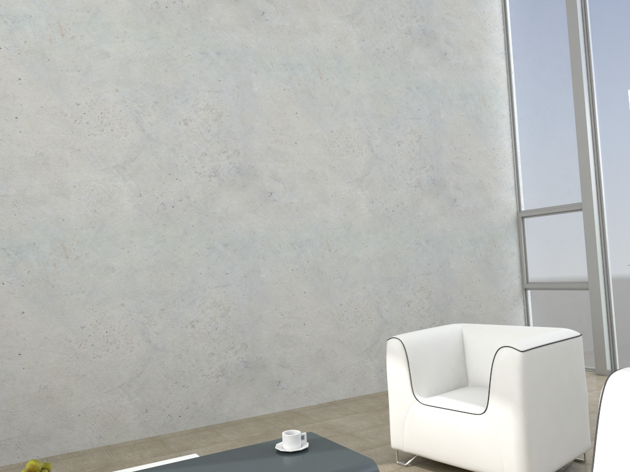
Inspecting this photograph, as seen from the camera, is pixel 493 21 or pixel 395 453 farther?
pixel 493 21

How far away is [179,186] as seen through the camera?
13.1 feet

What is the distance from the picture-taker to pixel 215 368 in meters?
4.04

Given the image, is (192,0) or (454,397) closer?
(454,397)

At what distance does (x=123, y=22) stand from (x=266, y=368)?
276 cm

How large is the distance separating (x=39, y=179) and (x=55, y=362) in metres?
1.18

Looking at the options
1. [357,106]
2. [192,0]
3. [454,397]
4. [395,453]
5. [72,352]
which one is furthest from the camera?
[357,106]

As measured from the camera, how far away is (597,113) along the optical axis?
5.17m

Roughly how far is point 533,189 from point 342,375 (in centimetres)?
291

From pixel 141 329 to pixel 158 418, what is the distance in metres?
0.63

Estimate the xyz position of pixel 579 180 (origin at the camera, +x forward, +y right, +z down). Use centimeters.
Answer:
(533, 258, -54)

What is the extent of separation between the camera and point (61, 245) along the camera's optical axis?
11.7ft

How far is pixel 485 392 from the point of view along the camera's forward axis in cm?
293

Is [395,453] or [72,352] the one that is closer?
[395,453]

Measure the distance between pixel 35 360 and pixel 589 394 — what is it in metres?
4.07

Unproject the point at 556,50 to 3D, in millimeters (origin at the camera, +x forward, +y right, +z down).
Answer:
(5533, 2449, -1881)

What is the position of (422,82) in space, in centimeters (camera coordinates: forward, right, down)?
(535, 106, -150)

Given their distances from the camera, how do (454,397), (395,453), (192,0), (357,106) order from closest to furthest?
(454,397) → (395,453) → (192,0) → (357,106)

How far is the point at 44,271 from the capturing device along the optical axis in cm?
350

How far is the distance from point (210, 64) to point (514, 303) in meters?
3.90

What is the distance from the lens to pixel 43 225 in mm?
3525

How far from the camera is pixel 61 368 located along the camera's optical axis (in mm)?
3509

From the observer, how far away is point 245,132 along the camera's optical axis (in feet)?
14.2
